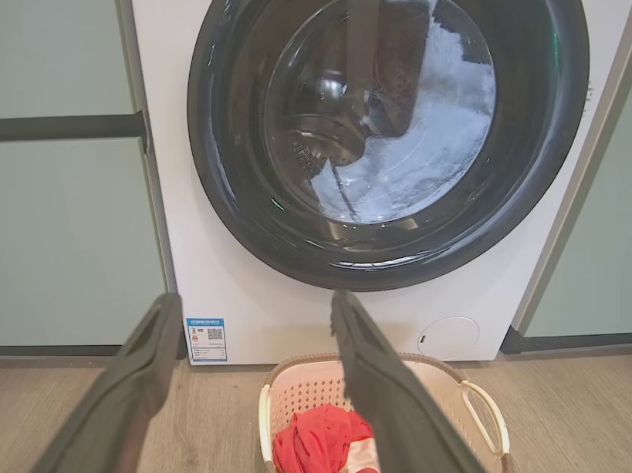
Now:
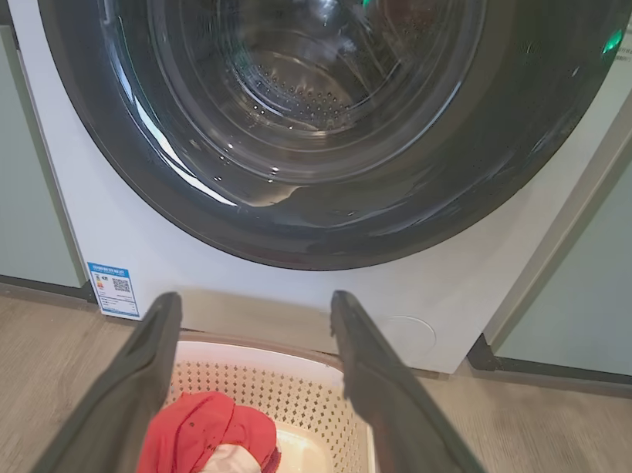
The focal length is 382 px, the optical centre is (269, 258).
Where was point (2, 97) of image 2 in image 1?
[133, 191]
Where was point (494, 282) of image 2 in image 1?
[518, 277]
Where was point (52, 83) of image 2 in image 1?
[180, 177]
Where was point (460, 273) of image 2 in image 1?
[493, 275]
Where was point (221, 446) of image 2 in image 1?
[352, 443]
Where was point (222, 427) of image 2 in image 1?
[349, 427]
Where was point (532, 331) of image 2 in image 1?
[549, 313]
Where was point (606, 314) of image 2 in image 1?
[598, 287]
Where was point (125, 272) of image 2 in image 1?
[220, 321]
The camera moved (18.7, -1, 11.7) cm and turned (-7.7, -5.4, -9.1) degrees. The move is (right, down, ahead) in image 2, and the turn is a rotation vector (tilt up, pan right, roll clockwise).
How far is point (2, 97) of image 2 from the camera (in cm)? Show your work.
Match in image 1: (133, 191)
Lens distortion: too large to triangulate
Estimated depth ≈ 43.0 cm
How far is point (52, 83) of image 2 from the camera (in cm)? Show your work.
Match in image 1: (180, 177)
Lens distortion: small
Without the rotation = (180, 177) rotated by (7.7, 5.4, 9.1) degrees = (233, 113)
Shift in x = 233 − 52 = 181 px
Pixels from centre = 233 − 269 = -36 px
Depth = (focal length × move right − pixels from centre × move ahead) / shift = (382 × 18.7 − (-36) × 11.7) / 181 = (7143.4 − (-421.2)) / 181 = 7564.6 / 181 = 41.8 cm
